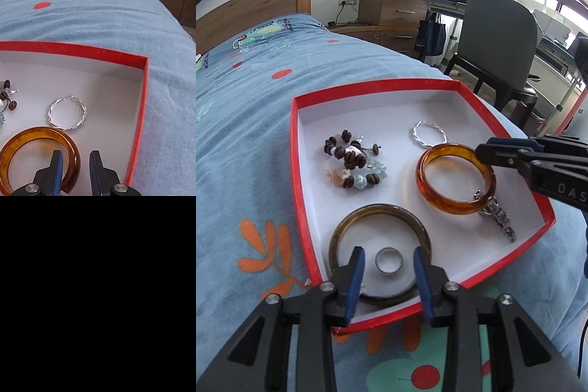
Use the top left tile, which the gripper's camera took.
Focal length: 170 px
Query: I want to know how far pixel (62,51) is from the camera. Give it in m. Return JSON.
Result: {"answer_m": 0.18}
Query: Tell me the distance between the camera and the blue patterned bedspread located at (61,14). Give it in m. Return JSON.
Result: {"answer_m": 0.31}
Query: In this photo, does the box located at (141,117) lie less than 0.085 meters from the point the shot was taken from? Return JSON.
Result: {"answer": false}
